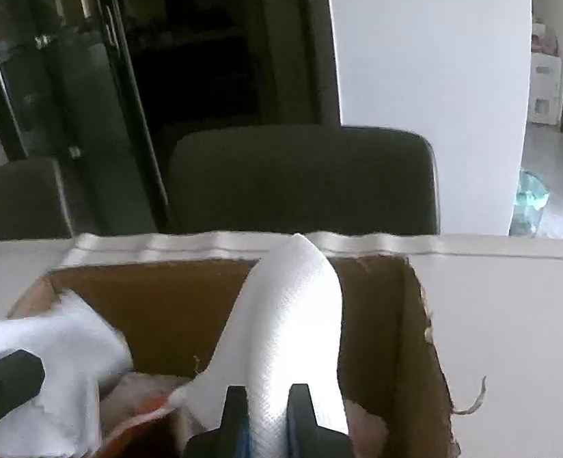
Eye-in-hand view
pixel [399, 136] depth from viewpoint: 51 cm
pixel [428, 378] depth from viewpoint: 16 cm
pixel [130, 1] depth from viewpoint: 128 cm
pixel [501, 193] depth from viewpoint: 129 cm
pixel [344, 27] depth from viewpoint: 111 cm
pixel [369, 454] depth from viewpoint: 19 cm
